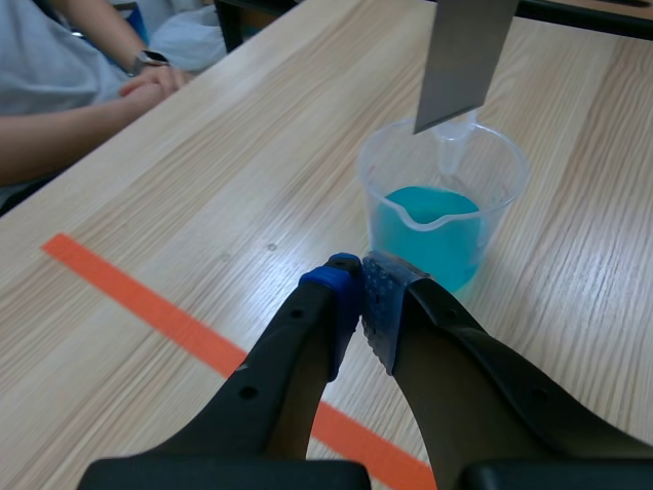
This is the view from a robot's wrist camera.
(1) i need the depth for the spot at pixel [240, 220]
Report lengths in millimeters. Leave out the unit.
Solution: 329
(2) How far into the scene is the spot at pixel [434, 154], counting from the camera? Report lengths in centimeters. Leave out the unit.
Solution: 27.3
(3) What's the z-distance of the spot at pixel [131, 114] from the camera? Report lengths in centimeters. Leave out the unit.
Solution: 59.4
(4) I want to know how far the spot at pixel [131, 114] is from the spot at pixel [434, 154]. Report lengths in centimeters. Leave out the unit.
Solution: 49.8
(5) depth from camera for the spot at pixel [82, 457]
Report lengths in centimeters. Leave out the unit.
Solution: 22.5
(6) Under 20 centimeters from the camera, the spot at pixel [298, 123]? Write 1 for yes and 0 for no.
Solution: 0
